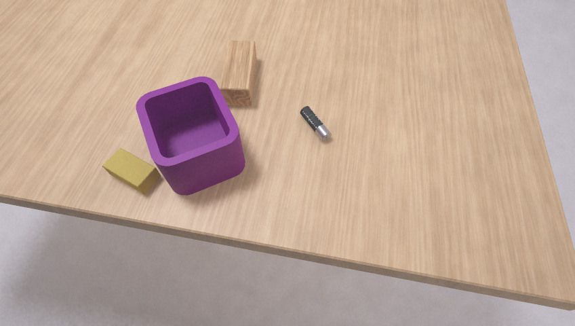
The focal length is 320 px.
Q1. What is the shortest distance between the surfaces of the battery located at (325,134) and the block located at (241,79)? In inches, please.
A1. 2.6 in

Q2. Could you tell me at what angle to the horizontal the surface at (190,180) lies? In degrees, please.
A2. 90°

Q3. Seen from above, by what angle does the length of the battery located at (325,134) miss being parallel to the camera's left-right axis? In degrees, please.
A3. 59°

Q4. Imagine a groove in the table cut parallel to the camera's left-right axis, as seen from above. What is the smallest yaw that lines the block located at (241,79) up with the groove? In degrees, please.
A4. 88°

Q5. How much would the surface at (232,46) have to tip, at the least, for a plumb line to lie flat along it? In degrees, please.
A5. 90°

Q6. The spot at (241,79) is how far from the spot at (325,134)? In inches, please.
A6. 5.0 in

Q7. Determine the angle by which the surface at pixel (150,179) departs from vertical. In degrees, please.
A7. 1°

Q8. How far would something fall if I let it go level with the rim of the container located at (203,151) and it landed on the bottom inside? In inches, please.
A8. 2.2 in

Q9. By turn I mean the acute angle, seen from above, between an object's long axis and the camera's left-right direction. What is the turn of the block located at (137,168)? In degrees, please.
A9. 30°

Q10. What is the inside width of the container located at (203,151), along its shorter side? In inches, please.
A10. 2.8 in

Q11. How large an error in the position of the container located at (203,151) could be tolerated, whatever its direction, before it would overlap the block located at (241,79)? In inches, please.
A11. 0.6 in

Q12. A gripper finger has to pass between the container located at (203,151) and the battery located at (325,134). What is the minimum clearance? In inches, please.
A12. 3.5 in

